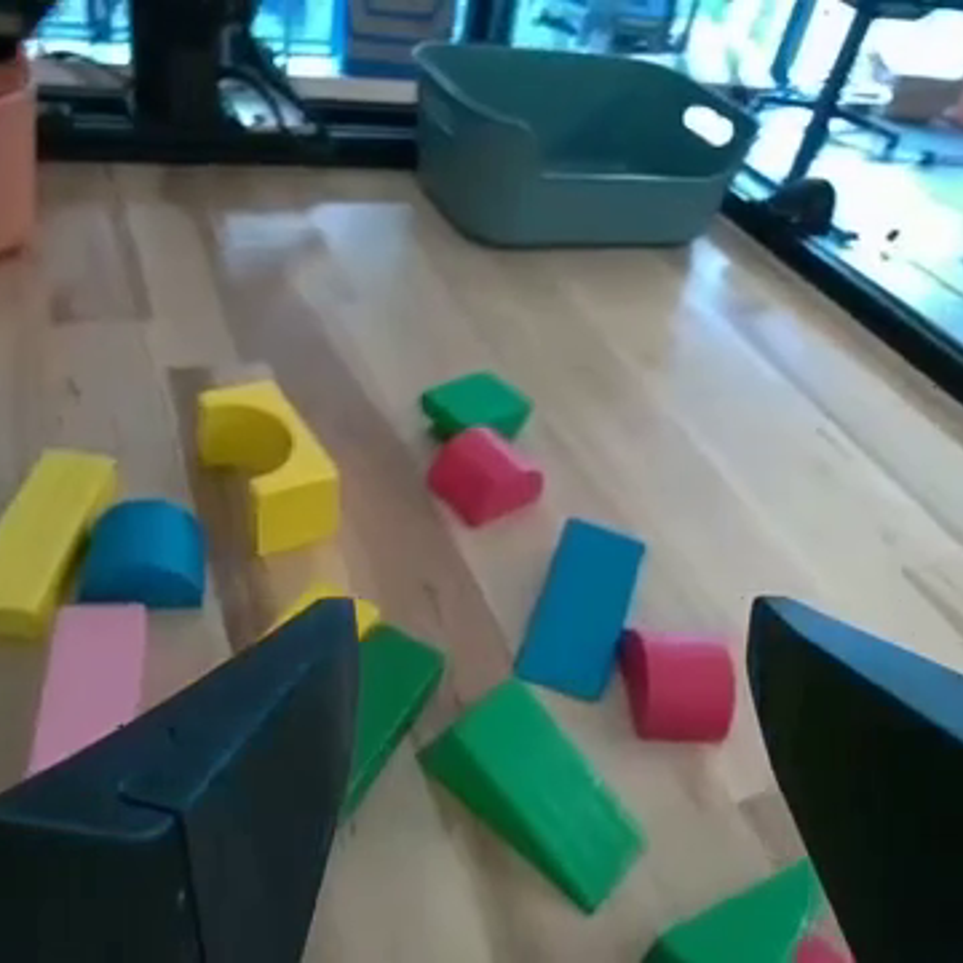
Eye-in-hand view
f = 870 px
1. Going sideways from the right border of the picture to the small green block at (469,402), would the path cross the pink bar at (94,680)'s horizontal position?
no
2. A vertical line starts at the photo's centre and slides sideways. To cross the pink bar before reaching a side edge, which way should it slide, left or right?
left
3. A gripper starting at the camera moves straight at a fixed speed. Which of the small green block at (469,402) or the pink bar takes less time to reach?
the pink bar
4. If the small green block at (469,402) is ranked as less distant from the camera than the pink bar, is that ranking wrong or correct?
wrong
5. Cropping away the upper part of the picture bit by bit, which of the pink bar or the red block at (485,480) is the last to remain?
the pink bar
